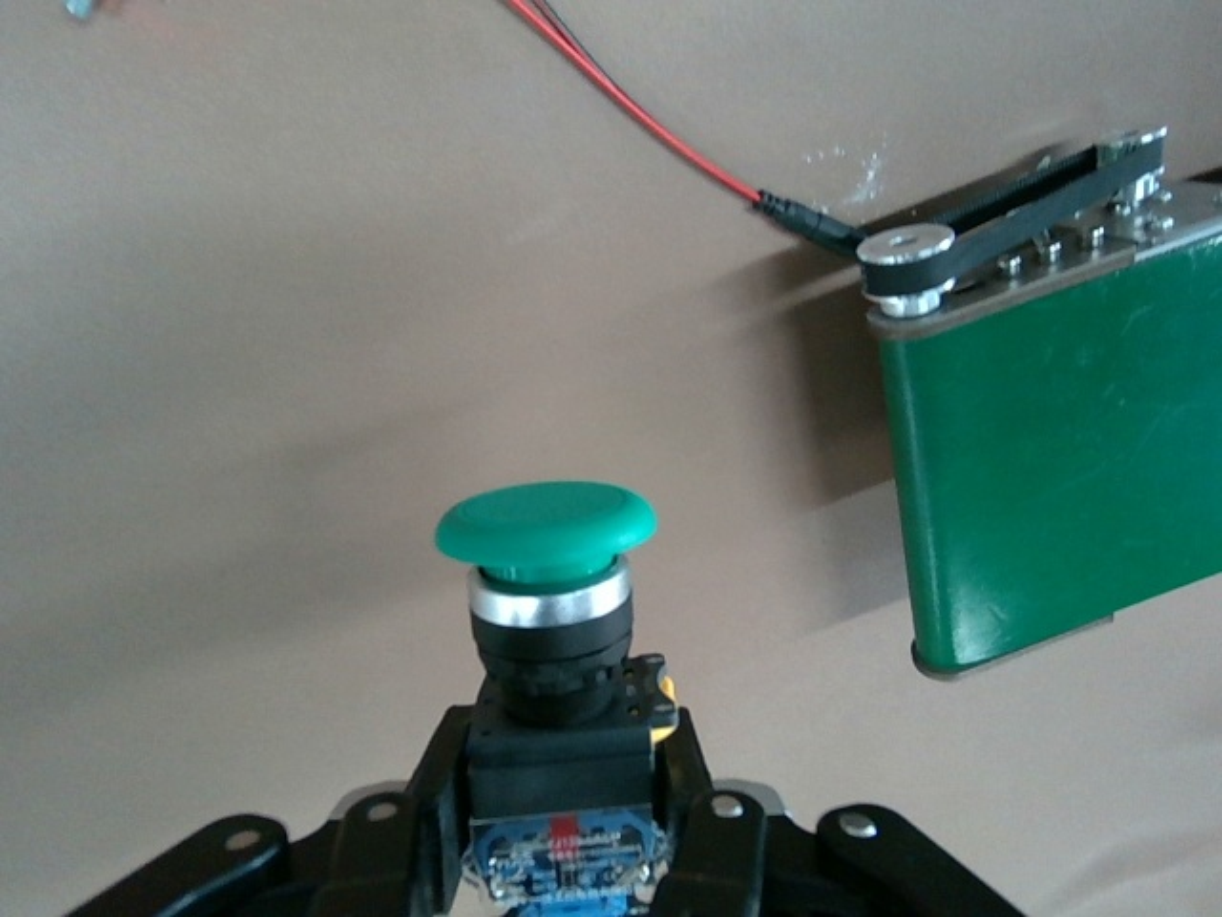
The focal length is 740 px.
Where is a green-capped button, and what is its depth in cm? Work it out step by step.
Pixel: (545, 535)
Edge pixels: (436, 536), (650, 536)
Span in the image = 650 - 436 = 214 px
Actual span ≈ 3.8 cm
Depth = focal length × actual span / span in the image = 740 × 3.8 / 214 = 13.1 cm
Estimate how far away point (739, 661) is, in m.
0.368
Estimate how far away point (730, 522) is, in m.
0.329
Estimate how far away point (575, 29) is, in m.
0.232
